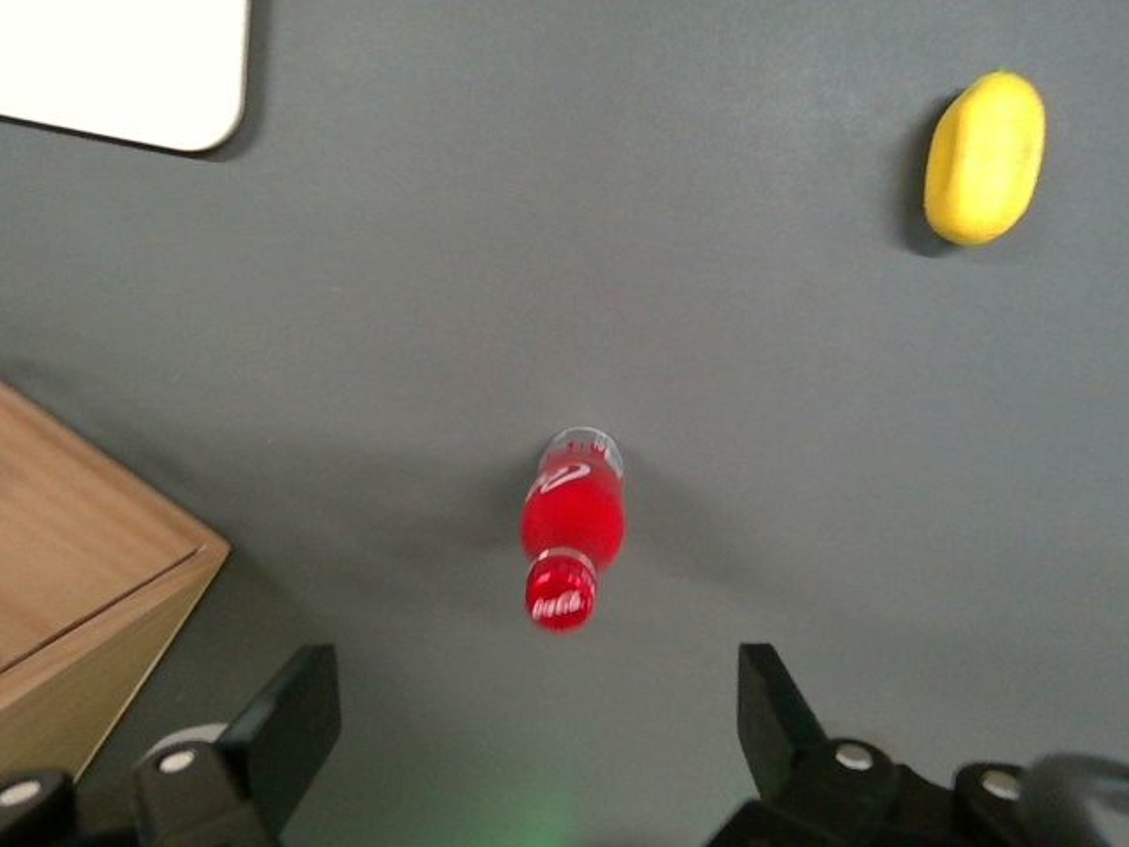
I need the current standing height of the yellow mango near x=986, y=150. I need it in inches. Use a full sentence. The yellow mango near x=986, y=150 rises 2.0 inches from the table.
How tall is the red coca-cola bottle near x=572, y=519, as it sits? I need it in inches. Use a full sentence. As it sits, the red coca-cola bottle near x=572, y=519 is 7.3 inches tall.
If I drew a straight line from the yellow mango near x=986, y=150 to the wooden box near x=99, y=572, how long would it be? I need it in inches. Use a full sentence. A string stretched from the yellow mango near x=986, y=150 to the wooden box near x=99, y=572 would measure 20.9 inches.
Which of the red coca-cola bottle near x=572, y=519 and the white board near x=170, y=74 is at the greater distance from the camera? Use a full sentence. Measured from the camera, the farther of the red coca-cola bottle near x=572, y=519 and the white board near x=170, y=74 is the white board.
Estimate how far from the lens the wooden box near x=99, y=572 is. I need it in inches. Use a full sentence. Seen from the camera, the wooden box near x=99, y=572 lies at a depth of 15.0 inches.
